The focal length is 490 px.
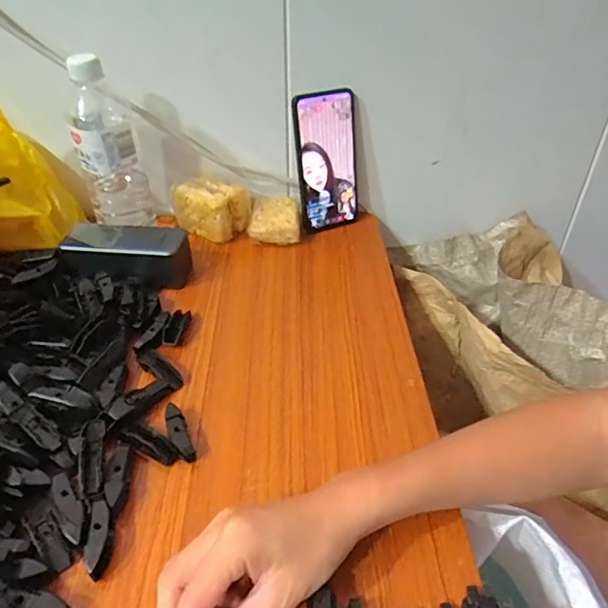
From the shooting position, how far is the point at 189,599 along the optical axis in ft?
0.83

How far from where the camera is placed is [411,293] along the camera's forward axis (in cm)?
62.6

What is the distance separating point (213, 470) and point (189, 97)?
473 mm

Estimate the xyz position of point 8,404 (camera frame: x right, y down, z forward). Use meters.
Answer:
(-0.238, 0.081, 0.395)

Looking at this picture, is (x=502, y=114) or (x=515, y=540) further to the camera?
(x=502, y=114)

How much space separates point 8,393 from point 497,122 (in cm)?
54.2

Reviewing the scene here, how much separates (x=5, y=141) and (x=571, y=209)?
2.428 ft

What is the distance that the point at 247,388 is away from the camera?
43.4 centimetres

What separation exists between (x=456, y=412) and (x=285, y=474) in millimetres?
343

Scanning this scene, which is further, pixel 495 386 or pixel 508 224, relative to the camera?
pixel 508 224

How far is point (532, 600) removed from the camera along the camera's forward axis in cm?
39.2

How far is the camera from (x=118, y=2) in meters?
0.56

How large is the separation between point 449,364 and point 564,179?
0.28 meters

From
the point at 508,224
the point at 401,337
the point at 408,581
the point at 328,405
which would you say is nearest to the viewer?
the point at 408,581

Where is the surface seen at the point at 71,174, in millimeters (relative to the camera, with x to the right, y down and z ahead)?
(-302, -169, 639)

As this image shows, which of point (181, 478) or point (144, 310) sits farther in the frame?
point (144, 310)

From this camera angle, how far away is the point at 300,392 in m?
0.43

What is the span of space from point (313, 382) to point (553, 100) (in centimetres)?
35.9

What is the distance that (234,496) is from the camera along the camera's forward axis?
1.162 ft

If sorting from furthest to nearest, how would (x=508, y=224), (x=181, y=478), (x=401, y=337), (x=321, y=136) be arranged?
(x=508, y=224)
(x=321, y=136)
(x=401, y=337)
(x=181, y=478)

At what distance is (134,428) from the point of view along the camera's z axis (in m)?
0.39

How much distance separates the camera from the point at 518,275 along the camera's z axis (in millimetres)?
618

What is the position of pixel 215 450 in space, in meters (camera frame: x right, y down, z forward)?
(-0.069, 0.115, 0.385)
